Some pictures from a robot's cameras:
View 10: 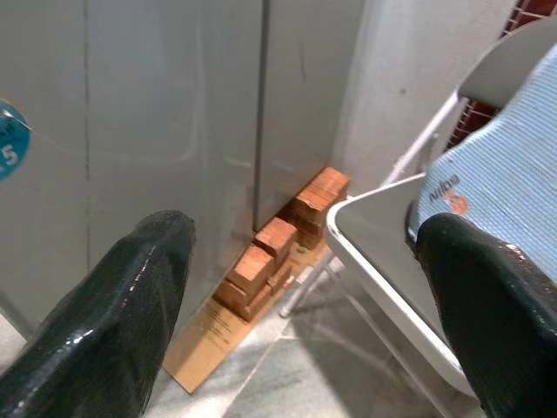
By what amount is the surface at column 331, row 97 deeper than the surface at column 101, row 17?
0.58 m
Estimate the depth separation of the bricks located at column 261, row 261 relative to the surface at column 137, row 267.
0.77 m
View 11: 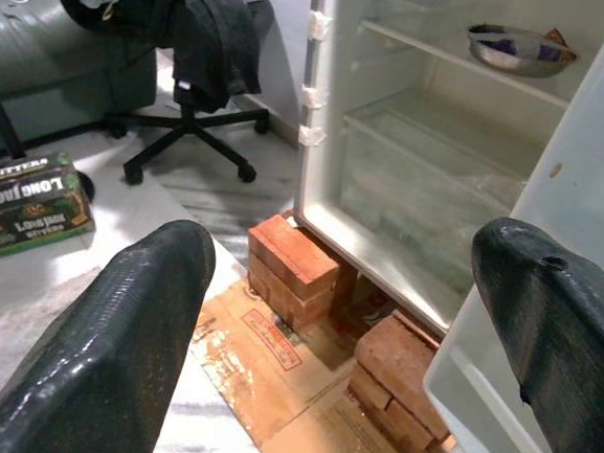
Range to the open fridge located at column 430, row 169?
0.72 m
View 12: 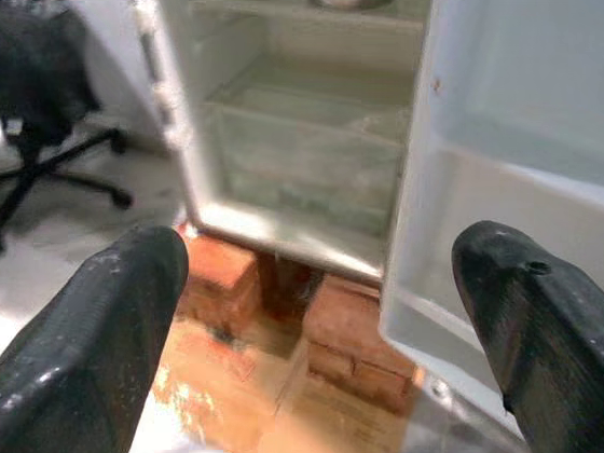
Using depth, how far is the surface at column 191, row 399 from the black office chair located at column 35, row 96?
0.71 m
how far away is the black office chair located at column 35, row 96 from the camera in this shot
0.91 m
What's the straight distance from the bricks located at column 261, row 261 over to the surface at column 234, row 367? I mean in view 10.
0.26 m
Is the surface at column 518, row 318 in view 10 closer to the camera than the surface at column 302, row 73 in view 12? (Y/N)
Y
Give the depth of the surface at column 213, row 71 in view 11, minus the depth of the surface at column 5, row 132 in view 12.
0.15 m
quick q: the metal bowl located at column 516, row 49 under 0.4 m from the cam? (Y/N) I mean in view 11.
N
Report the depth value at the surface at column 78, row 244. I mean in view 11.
1.14 m
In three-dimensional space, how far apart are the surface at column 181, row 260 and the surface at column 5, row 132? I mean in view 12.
1.00 m
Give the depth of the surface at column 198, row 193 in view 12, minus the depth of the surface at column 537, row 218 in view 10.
0.35 m
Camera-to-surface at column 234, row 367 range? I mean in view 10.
0.84 m
